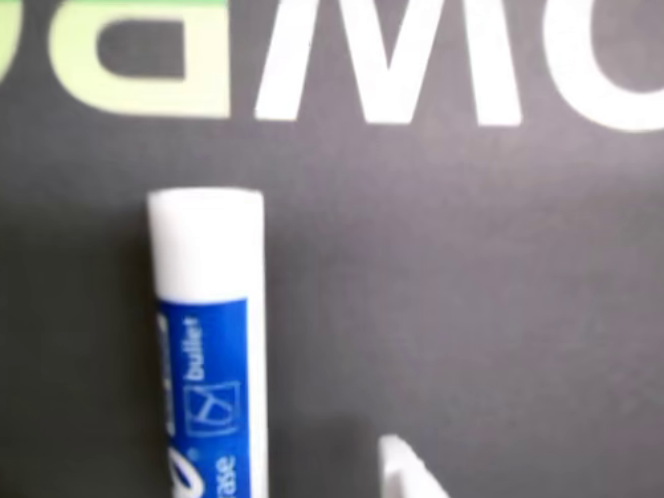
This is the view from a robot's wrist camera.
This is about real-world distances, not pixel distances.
Q1. How far is it from pixel (632, 338) over to pixel (296, 428)?
A1. Approximately 3.0 in.

Q2. Guess how far pixel (392, 245) is from the lens.
A2. Approximately 3.7 in.

Q3. Tell me the distance between the camera and pixel (606, 117).
A3. Approximately 3.5 in.

